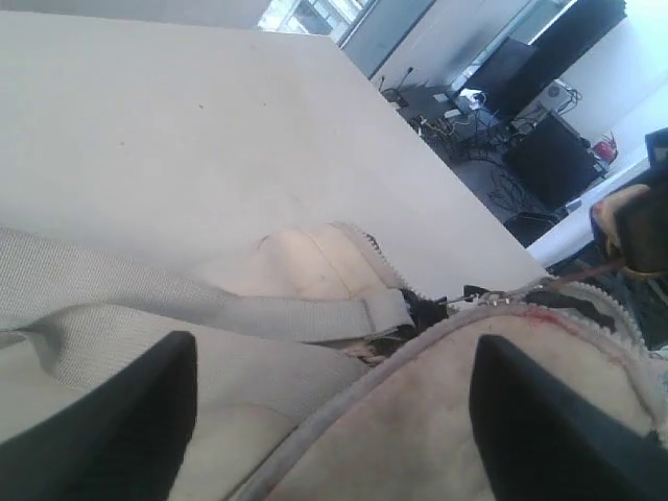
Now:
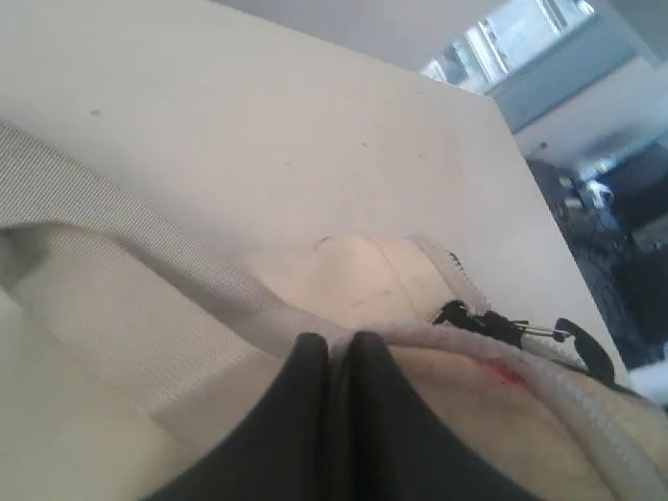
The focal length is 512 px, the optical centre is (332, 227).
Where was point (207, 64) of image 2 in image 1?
out of view
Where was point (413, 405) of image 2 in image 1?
on the gripper
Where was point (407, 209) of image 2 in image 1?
[261, 151]
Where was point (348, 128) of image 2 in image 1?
[179, 95]
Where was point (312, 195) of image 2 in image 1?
[158, 163]
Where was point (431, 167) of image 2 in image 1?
[276, 109]
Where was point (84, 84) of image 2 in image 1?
out of view
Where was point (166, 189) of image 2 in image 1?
out of view
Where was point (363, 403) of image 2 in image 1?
on the gripper
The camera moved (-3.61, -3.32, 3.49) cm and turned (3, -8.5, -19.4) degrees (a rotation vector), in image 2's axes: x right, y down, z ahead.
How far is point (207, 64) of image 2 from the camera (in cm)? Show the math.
In image 1: out of view, so can't triangulate
Depth ≈ 33.4 cm
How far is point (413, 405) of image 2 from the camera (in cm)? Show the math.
In image 1: it moves with the camera, so can't triangulate
Depth ≈ 8.5 cm
